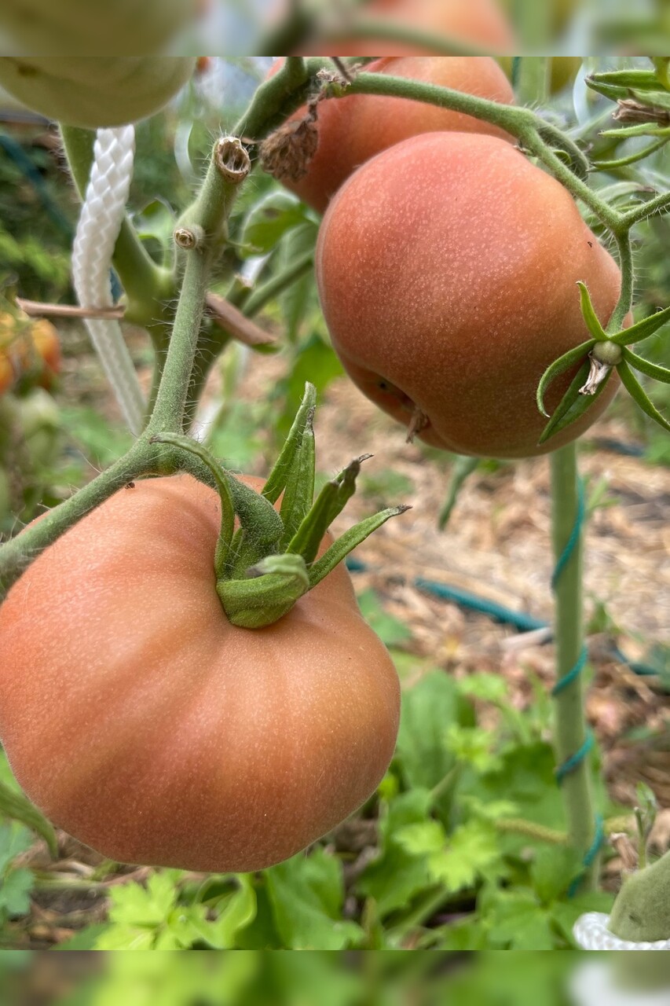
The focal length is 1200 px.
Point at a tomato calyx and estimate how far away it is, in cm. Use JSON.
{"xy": [285, 534], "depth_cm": 27.1}
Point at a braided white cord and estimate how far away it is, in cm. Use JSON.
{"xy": [100, 262], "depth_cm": 34.5}
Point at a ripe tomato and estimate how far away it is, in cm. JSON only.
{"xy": [461, 290], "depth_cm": 28.3}
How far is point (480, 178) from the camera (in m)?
0.29
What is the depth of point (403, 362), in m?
0.29
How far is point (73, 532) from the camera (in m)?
0.26
